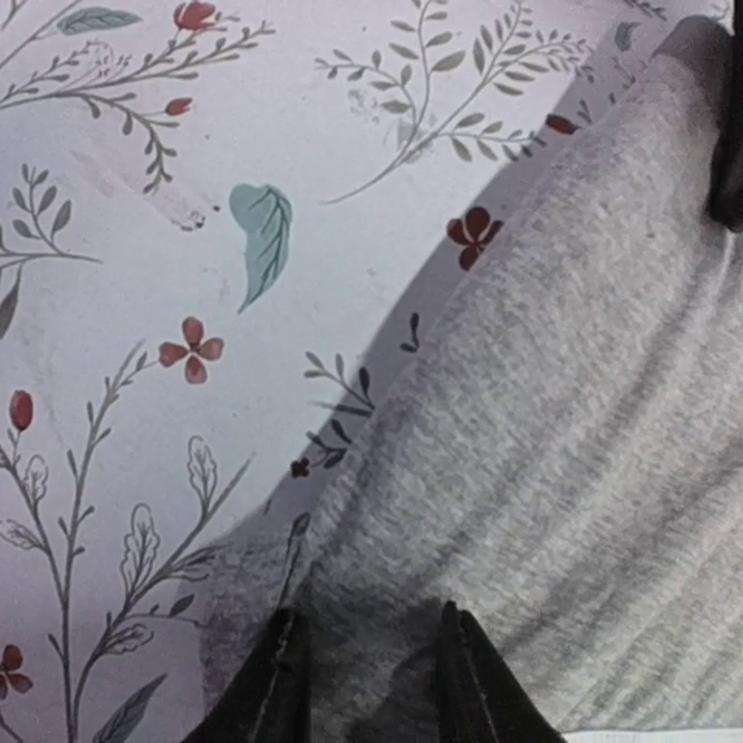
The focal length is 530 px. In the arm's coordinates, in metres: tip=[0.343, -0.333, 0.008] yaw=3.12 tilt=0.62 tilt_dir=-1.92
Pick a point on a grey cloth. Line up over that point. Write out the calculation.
Grey cloth: at (615, 463)
Going straight down, the gripper lands at: (368, 624)
Offset right in the image ~ 0.058 m
Offset up in the image ~ 0.031 m
Image right, in the arm's axes = (cos(yaw), sin(yaw)) = (cos(3.12), sin(3.12)) = (-1.000, 0.022)
Image up, in the arm's axes = (-sin(yaw), cos(yaw)) = (-0.022, -1.000)
Move = offset right * image right + offset up * image up = 0.058 * (-1.000, 0.022) + 0.031 * (-0.022, -1.000) = (-0.059, -0.030) m
Goal = tip + move = (0.343, -0.333) + (-0.059, -0.030) = (0.284, -0.363) m
Distance to move = sqrt((-0.059)**2 + (-0.030)**2) = 0.066 m
Already lined up (within 0.02 m)? 0.066 >= 0.02, so no
